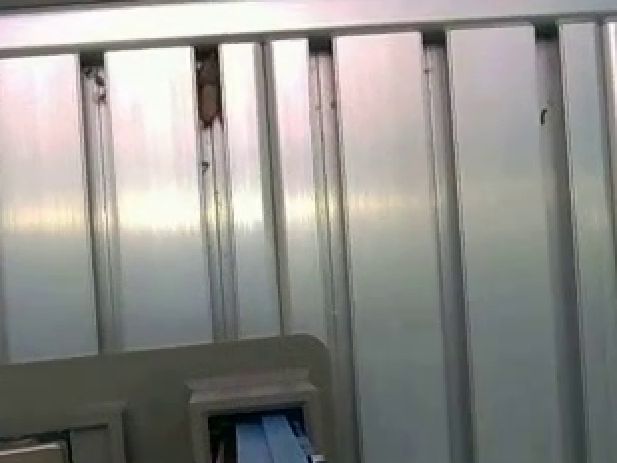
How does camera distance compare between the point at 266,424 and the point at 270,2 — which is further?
the point at 270,2

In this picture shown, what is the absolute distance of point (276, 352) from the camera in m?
0.27

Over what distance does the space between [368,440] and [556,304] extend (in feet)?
0.27

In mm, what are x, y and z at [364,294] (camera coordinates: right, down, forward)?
(19, 22, 279)

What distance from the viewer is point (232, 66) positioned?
0.28 meters

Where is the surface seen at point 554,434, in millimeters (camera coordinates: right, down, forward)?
(86, 71, 280)

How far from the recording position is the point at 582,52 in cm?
29.5

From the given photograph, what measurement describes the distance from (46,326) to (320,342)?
94mm

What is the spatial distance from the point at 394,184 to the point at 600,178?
0.07 m

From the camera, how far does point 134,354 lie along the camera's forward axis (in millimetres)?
260

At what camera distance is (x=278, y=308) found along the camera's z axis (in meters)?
0.28

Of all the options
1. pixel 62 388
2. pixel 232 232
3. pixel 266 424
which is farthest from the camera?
pixel 232 232

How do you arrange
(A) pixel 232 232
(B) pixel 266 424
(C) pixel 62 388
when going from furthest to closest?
(A) pixel 232 232 > (C) pixel 62 388 > (B) pixel 266 424

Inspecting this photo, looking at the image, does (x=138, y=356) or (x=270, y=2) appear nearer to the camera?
(x=138, y=356)

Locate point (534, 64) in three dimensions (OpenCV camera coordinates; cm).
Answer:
(7.9, -5.8, 29.2)

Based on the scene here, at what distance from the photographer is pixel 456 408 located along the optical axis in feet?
0.92

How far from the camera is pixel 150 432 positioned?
258mm

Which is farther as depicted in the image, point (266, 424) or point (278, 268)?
point (278, 268)

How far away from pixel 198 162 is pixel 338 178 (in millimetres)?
49

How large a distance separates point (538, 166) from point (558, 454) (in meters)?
0.10

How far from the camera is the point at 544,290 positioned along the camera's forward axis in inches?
11.23

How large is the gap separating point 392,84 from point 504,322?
3.62 inches

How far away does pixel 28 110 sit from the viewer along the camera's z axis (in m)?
0.27
